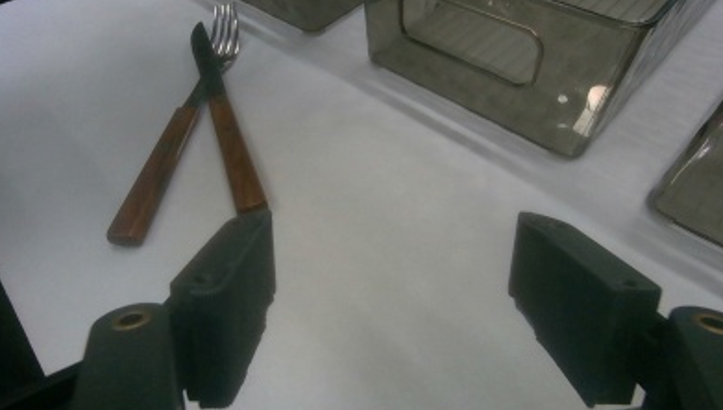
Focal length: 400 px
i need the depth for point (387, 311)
173 mm

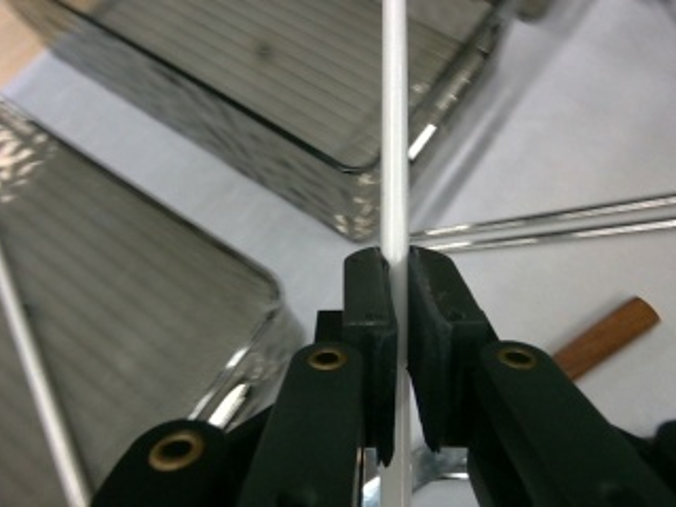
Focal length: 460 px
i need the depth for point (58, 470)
212 mm

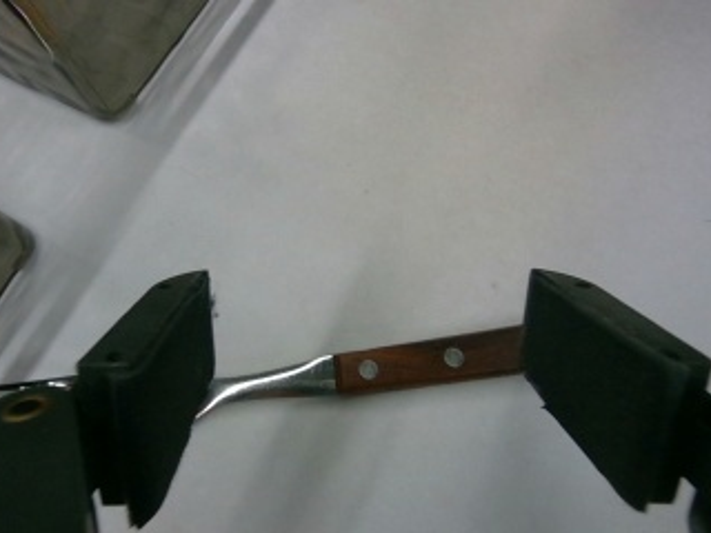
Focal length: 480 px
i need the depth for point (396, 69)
195 mm

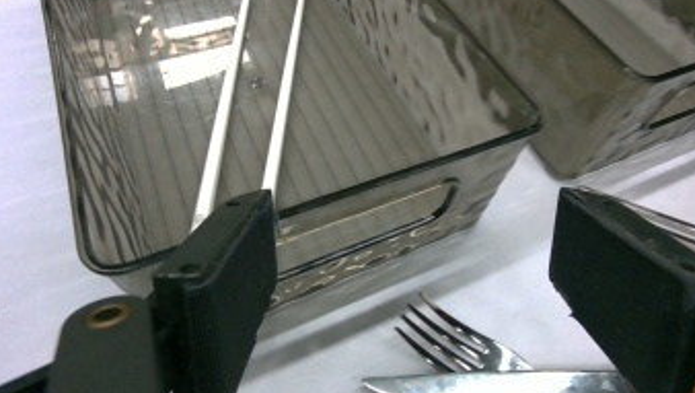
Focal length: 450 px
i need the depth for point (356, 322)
191 mm

